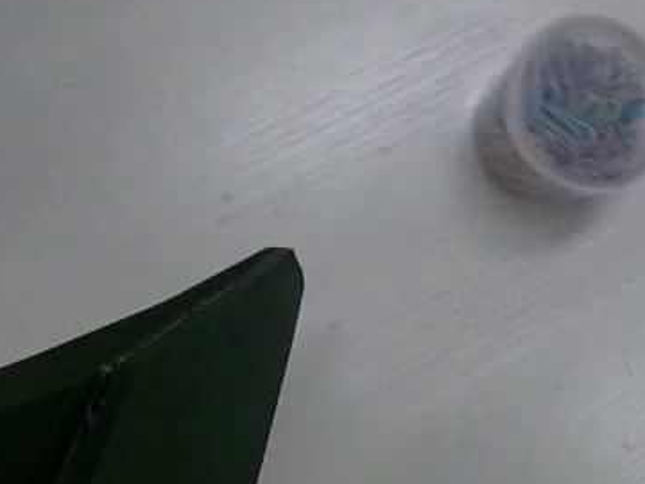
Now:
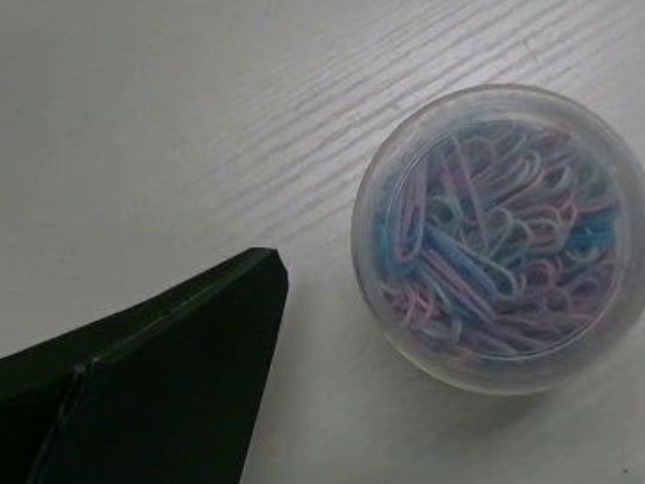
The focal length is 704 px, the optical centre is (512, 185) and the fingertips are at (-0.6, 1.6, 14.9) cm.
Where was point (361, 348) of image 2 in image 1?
[469, 186]
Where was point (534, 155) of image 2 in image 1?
[605, 61]
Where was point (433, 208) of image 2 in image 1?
[543, 88]
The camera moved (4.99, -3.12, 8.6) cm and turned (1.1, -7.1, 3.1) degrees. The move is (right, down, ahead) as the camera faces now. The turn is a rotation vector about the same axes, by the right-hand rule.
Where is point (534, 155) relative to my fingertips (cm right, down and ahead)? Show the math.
In image 1: (605, 61)
Lens distortion: small
With the camera's turn undone = (605, 61) rotated by (-1.1, 7.1, -3.1) degrees = (688, 65)
Shift in x = 688 - 534 = 154 px
Pixels from centre = 688 - 512 = 176 px
Depth = (focal length · move right - pixels from centre · move ahead) / shift = (704 · 4.99 - 176 · 8.6) / 154 = (3512.96 - 1513.6) / 154 = 1999.36 / 154 = 13.0 cm
Right of the camera = (x - centre x) · depth / focal length = (534 - 512) · 13.0 / 704 = 0.4 cm
Down from the camera = (y - centre y) · depth / focal length = (155 - 185) · 13.0 / 704 = -0.6 cm
Offset = (right, down, depth) - fingertips = (0.4, -0.6, 13.0) - (-0.6, 1.6, 14.9) = (1.0, -2.2, -1.9) cm
Would closing now pinch that exact spot? no
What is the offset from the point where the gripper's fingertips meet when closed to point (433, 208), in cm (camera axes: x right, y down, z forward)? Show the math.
In image 1: (543, 88)
Lens distortion: small
With the camera's turn undone = (543, 88) rotated by (-1.1, 7.1, -3.1) degrees = (626, 97)
Shift in x = 626 - 433 = 193 px
Pixels from centre = 626 - 512 = 114 px
Depth = (focal length · move right - pixels from centre · move ahead) / shift = (704 · 4.99 - 114 · 8.6) / 193 = (3512.96 - 980.4) / 193 = 2532.56 / 193 = 13.1 cm
Right of the camera = (x - centre x) · depth / focal length = (433 - 512) · 13.1 / 704 = -1.5 cm
Down from the camera = (y - centre y) · depth / focal length = (208 - 185) · 13.1 / 704 = 0.4 cm
Offset = (right, down, depth) - fingertips = (-1.5, 0.4, 13.1) - (-0.6, 1.6, 14.9) = (-0.9, -1.2, -1.8) cm
Would closing now pinch that exact spot? no
